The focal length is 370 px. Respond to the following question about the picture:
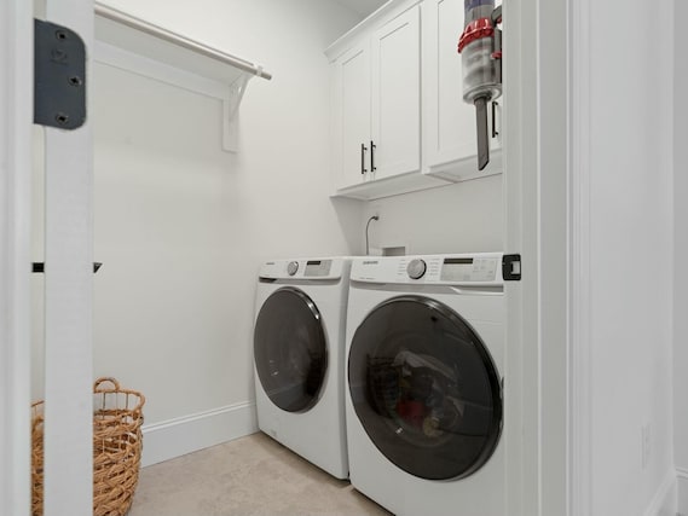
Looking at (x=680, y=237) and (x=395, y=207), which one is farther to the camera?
(x=395, y=207)

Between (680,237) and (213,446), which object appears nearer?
(680,237)

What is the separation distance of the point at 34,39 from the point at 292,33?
7.14ft

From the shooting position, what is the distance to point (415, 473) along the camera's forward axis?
115 cm

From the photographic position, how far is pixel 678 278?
1451 mm

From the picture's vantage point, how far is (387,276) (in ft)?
4.19

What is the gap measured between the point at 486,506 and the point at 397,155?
4.99ft

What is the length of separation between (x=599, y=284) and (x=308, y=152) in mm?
1746

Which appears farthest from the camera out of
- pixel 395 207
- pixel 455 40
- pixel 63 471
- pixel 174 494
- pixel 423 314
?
pixel 395 207

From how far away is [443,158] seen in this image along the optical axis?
1.73 meters

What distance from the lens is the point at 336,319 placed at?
4.74ft

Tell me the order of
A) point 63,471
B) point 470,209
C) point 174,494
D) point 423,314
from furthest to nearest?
point 470,209 → point 174,494 → point 423,314 → point 63,471

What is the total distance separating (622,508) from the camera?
93 cm

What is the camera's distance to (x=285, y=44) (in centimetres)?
212

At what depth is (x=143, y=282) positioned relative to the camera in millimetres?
1612

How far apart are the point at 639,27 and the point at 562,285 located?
94 cm

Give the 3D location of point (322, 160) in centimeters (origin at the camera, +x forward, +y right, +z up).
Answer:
(228, -14, 61)

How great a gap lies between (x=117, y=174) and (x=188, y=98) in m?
0.51

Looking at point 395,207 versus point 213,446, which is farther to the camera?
point 395,207

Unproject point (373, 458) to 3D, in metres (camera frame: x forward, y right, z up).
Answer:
(1.31, 0.10, -0.71)

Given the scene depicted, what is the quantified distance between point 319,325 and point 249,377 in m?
0.69

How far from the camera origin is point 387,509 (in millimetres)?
1281

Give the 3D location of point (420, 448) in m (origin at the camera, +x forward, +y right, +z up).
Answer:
(1.14, 0.23, -0.58)
